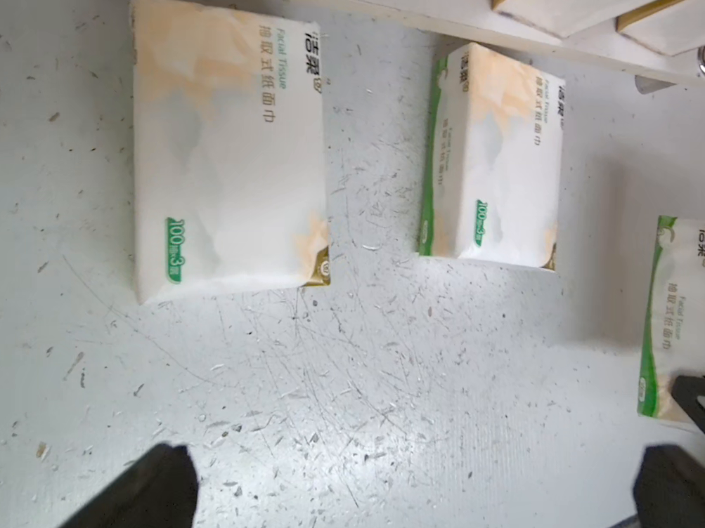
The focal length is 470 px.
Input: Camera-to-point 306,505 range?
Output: 31.0 cm.
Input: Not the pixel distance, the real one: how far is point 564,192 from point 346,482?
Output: 27.1 cm.
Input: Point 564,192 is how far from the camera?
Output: 38.5 cm.
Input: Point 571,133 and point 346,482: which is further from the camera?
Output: Point 571,133.
